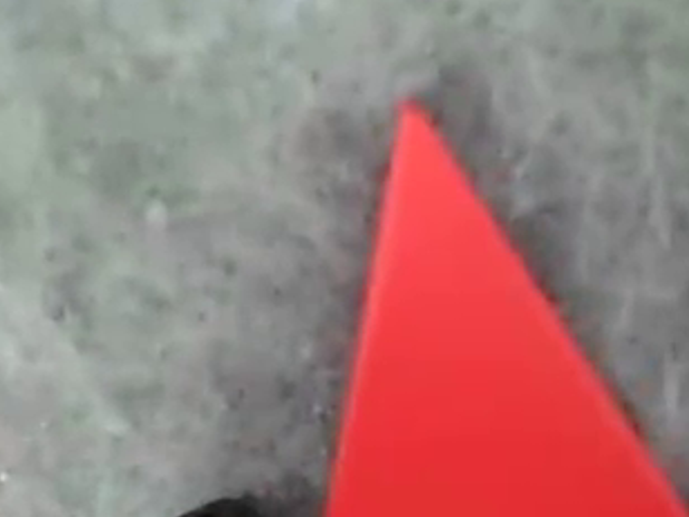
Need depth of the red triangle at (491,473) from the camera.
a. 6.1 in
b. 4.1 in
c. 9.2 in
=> b
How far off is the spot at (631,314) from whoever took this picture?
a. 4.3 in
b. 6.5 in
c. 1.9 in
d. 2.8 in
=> a
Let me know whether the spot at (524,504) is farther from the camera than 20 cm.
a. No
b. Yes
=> a
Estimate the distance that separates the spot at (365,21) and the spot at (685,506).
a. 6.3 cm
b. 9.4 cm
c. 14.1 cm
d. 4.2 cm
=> a
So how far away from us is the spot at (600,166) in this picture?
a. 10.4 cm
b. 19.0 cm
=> a
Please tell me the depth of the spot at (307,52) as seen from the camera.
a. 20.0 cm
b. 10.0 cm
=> b
